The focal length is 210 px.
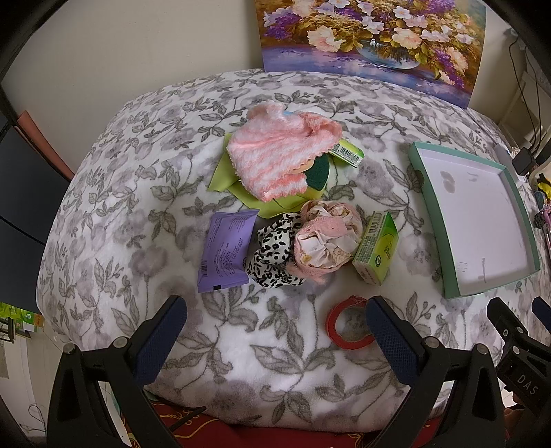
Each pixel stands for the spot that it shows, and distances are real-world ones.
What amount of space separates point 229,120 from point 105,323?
394 mm

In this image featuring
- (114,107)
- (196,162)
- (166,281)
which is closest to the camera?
(166,281)

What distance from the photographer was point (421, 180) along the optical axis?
0.240 m

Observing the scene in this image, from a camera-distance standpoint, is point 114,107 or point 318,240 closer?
point 318,240

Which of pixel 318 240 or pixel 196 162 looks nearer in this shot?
pixel 318 240

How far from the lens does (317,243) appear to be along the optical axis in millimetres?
189

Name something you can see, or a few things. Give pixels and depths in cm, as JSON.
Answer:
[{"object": "green box", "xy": [377, 253], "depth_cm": 17.9}, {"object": "red tape roll", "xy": [348, 324], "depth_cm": 19.6}, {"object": "small green pack", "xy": [346, 152], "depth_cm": 23.6}, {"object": "pink fluffy cloth", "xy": [279, 155], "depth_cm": 20.7}, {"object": "purple packet", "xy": [226, 252], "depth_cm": 21.3}, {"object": "leopard-print scrunchie", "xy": [272, 257], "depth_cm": 18.6}]

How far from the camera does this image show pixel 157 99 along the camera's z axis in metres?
0.435

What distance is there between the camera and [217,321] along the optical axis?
8.30 inches

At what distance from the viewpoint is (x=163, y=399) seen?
0.172 metres

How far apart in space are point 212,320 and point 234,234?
0.097 meters

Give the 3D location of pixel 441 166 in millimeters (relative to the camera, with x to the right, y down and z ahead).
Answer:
(279, -117, 257)

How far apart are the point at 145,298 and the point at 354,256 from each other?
0.252 metres

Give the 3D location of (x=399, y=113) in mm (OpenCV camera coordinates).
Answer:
(243, -240, 308)

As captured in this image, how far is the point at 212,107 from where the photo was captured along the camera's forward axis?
1.199 feet

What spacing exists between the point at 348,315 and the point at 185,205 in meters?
0.247

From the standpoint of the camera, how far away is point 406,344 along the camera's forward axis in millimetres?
63

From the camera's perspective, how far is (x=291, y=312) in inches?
8.18
